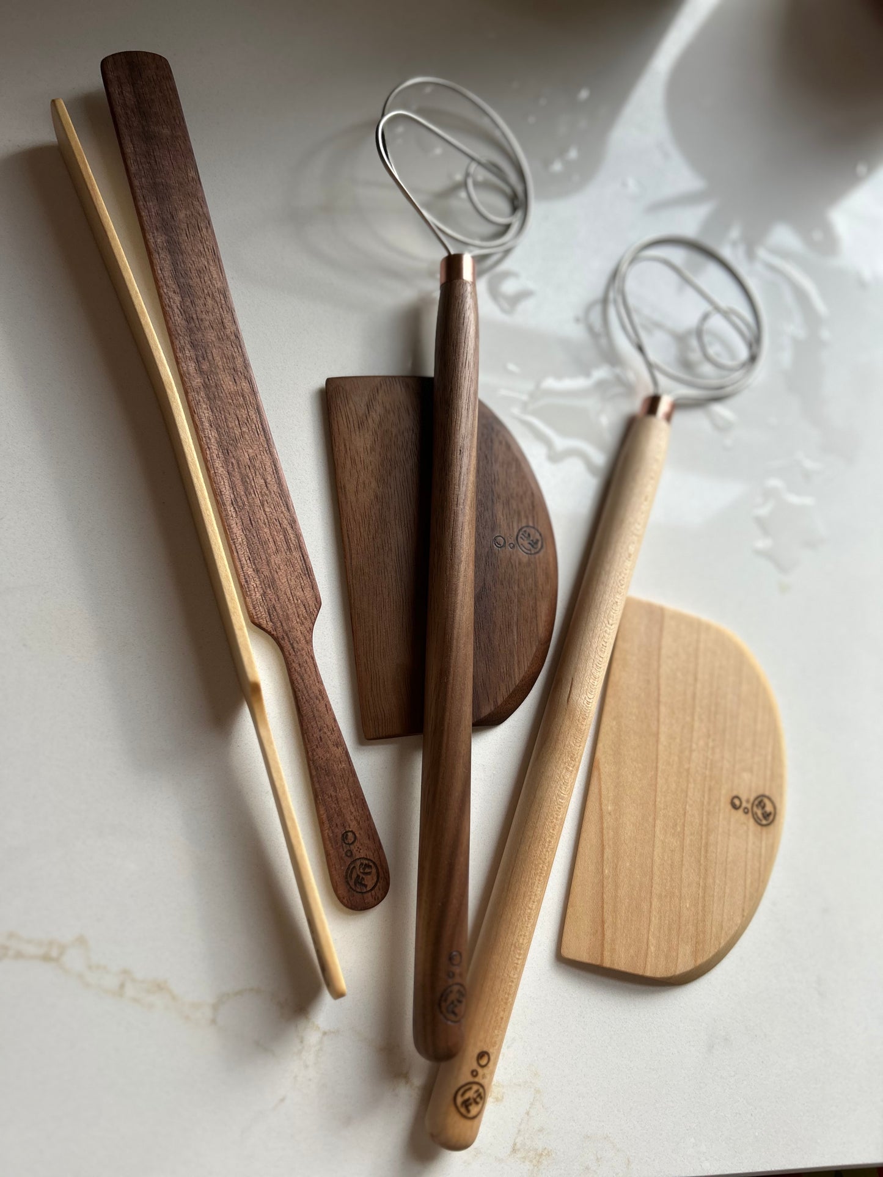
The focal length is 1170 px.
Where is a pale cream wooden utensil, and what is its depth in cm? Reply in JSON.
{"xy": [208, 530], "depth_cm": 37.3}
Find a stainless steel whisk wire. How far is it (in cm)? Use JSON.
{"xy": [472, 168], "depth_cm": 47.7}
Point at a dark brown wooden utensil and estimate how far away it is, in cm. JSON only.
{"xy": [237, 448], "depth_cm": 40.0}
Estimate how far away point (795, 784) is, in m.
0.446
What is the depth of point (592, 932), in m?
0.394
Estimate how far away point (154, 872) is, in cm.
36.7
